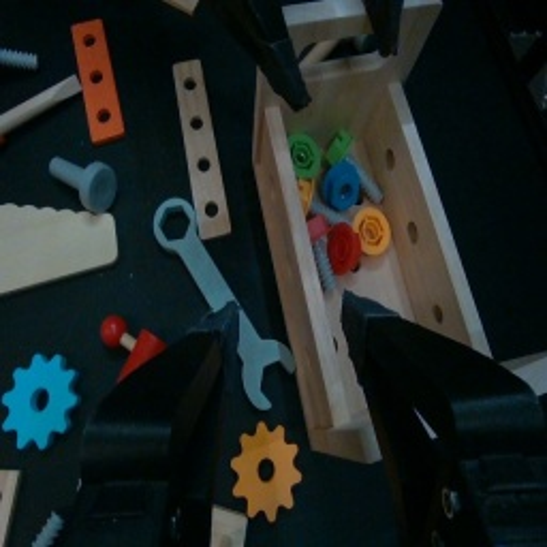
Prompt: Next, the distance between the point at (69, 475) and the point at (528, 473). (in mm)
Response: 286mm.

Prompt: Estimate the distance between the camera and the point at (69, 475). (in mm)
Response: 249mm.

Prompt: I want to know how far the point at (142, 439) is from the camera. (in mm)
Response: 73mm.

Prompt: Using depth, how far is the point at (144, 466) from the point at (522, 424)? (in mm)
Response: 80mm.

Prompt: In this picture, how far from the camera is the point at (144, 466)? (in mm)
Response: 72mm.

